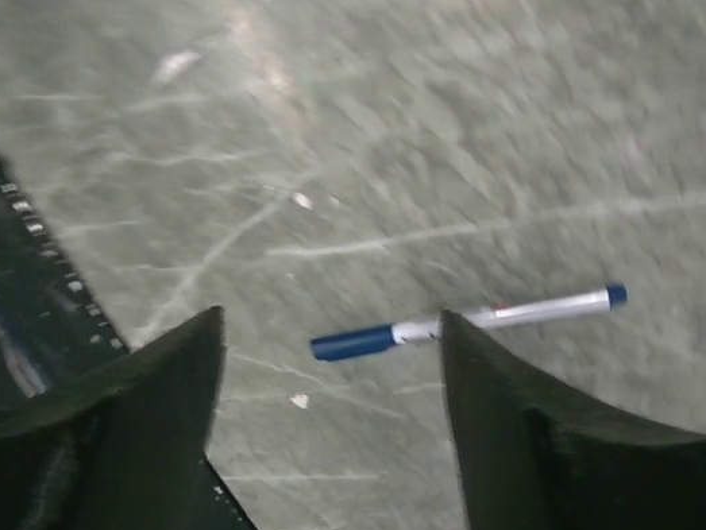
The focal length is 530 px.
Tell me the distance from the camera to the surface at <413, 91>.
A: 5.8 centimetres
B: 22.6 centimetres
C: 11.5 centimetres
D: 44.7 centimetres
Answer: B
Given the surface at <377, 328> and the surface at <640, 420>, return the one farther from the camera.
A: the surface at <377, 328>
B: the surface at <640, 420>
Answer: A
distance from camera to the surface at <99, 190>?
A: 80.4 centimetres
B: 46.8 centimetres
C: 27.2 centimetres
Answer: C
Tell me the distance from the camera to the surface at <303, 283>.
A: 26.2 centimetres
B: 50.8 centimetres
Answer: A
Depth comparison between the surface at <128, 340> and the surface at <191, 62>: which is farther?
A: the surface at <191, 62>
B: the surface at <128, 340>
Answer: B
